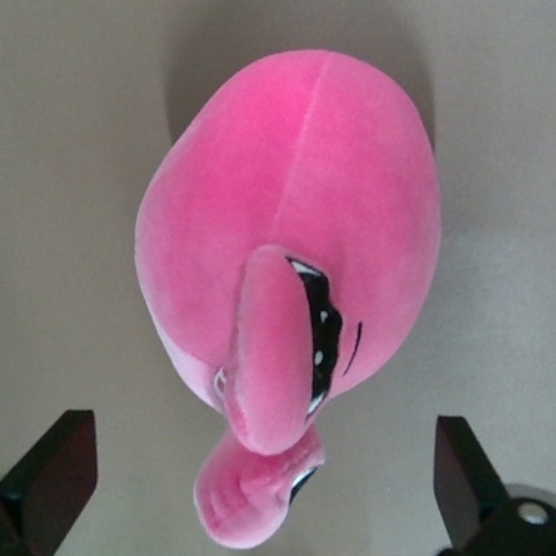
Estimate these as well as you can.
What three-part shift, in the hand's frame, reaches the pink toy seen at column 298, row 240 (cm)?
Answer:
right 0.9 cm / up 5.6 cm / forward 4.1 cm
